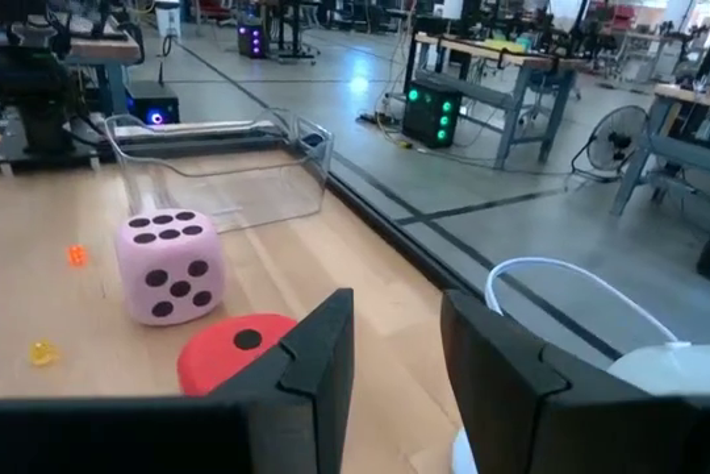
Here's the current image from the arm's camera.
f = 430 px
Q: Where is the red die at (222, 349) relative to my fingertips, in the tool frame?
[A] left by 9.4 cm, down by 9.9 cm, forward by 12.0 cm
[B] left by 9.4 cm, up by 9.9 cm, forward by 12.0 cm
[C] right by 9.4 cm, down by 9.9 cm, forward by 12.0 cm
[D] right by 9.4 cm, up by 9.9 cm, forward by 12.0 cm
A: [A]
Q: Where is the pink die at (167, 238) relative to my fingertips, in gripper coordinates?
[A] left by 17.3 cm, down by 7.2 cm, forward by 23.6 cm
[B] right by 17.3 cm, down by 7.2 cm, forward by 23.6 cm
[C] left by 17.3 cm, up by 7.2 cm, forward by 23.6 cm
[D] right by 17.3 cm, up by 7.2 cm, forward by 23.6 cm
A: [A]
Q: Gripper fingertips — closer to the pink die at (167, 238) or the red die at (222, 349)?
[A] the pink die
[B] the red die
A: [B]
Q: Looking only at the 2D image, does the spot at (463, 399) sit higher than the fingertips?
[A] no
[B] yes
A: [A]
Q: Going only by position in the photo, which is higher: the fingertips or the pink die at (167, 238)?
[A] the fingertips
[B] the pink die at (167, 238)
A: [B]
